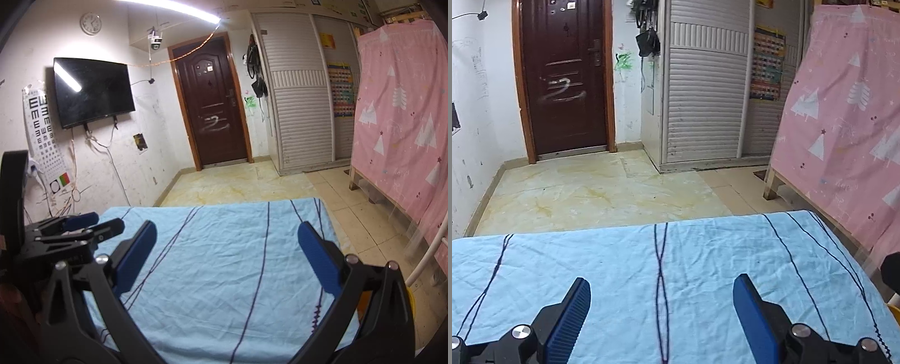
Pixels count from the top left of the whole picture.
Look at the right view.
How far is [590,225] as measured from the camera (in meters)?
1.50

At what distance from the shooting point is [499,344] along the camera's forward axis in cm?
5.3

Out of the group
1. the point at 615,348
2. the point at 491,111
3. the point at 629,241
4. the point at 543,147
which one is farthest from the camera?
the point at 543,147

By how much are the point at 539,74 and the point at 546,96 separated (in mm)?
230

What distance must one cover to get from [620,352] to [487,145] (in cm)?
231.3

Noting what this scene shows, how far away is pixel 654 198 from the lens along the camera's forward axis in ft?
5.93

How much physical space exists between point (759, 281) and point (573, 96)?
2.40 meters

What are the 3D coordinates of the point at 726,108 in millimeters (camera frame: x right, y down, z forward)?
(431, -626, 2065)

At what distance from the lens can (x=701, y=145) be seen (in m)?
2.15

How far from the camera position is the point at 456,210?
1.14 metres

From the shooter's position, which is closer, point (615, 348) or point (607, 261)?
point (615, 348)

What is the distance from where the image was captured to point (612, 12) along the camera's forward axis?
1.89 meters

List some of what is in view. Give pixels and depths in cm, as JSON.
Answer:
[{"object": "light blue cloth", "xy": [617, 308], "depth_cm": 21.8}]

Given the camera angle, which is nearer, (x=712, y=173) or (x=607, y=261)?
(x=607, y=261)

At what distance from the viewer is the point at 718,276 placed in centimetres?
26.4

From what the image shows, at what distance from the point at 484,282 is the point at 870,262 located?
1.49m

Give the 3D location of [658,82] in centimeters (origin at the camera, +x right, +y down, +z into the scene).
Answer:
(-12.3, -76.1, 184.8)

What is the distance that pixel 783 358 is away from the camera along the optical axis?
0.06 metres
